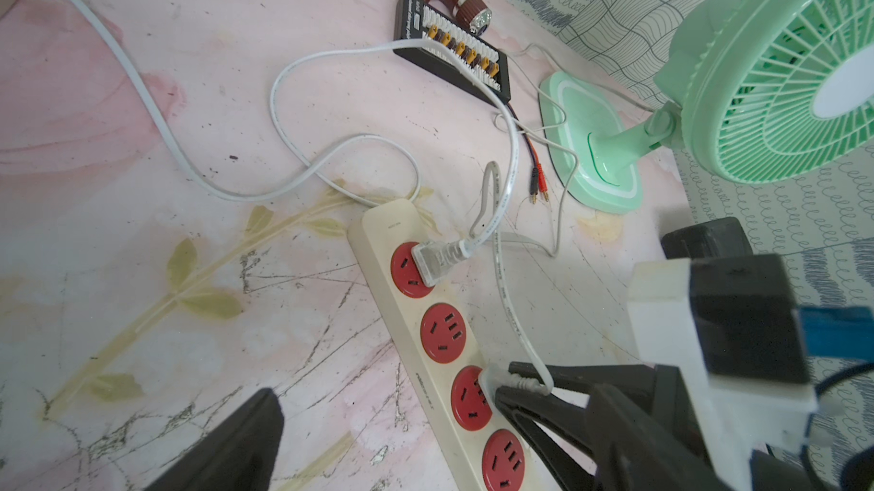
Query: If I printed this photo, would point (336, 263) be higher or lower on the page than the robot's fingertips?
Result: In the photo, point (336, 263) appears higher than the robot's fingertips.
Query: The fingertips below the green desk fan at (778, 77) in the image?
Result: Yes.
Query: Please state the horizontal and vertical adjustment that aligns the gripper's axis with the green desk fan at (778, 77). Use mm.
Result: Aligning the claw with the green desk fan at (778, 77) in the gripper's frame takes 277mm to the right and 69mm up.
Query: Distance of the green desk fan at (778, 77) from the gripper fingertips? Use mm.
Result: 359mm.
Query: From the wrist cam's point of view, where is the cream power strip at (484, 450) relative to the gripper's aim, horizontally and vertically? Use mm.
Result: Needs 32mm to the right and 133mm down to point at the cream power strip.
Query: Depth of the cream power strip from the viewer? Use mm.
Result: Approximately 212mm.
